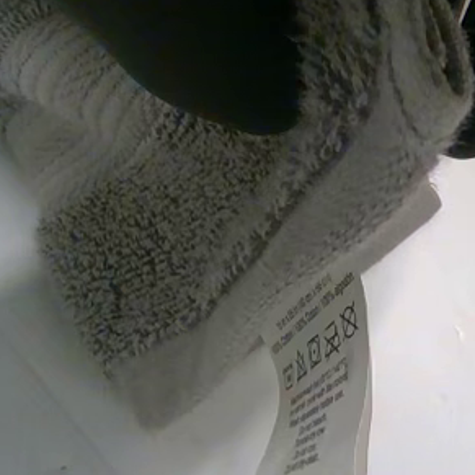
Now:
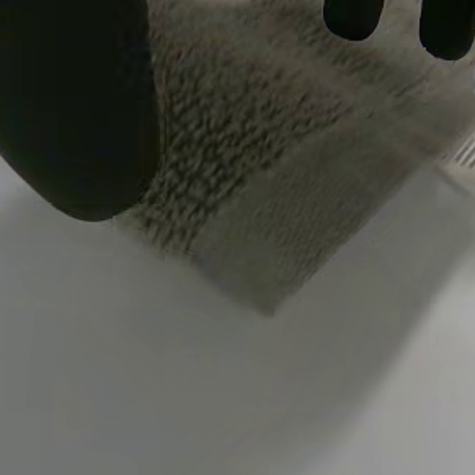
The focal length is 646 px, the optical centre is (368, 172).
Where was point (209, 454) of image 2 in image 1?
out of view
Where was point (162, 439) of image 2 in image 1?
out of view
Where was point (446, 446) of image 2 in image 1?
out of view
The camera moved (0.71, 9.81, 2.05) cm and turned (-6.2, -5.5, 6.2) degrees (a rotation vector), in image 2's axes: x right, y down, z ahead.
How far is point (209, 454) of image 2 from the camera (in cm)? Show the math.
Match in image 1: out of view, so can't triangulate
Depth ~ 12.1 cm
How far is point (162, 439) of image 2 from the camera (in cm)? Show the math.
Match in image 1: out of view, so can't triangulate
Depth ~ 11.8 cm
